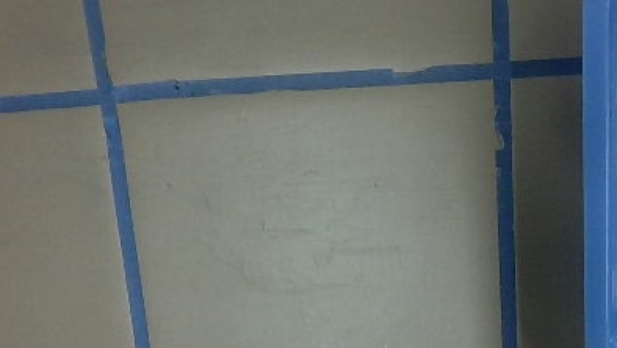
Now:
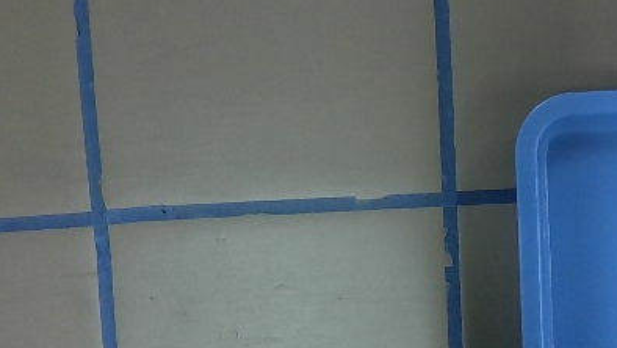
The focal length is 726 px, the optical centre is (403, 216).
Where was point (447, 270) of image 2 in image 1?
[497, 154]
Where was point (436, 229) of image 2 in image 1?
[485, 106]
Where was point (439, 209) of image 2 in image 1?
[489, 82]
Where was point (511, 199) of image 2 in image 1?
[574, 70]
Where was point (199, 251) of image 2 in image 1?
[218, 133]
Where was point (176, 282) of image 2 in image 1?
[194, 168]
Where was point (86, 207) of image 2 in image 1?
[91, 84]
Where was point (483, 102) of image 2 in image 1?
out of view
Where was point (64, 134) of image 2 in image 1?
out of view
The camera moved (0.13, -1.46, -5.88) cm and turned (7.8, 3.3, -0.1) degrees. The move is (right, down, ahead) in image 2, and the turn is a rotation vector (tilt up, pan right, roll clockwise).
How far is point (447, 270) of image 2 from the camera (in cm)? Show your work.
Match in image 1: (497, 154)
Lens distortion: small
Corrected for the turn = (497, 154) rotated by (-7.8, -3.3, 0.1) degrees = (455, 253)
Parallax in y = 253 - 270 = -17 px
Pixels from centre = 253 - 216 = 37 px
Depth = (focal length × move down - pixels from centre × move ahead) / parallax = (726 × (-1.46) - 37 × (-5.88)) / (-17) = (-1059.96 - (-217.56)) / (-17) = -842.4 / (-17) = 49.6 cm
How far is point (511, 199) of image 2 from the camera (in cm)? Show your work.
Match in image 1: (574, 70)
Lens distortion: small
Corrected for the turn = (574, 70) rotated by (-7.8, -3.3, 0.1) degrees = (528, 172)
Parallax in y = 172 - 199 = -27 px
Pixels from centre = 172 - 216 = -44 px
Depth = (focal length × move down - pixels from centre × move ahead) / parallax = (726 × (-1.46) - (-44) × (-5.88)) / (-27) = (-1059.96 - 258.72) / (-27) = -1318.68 / (-27) = 48.8 cm
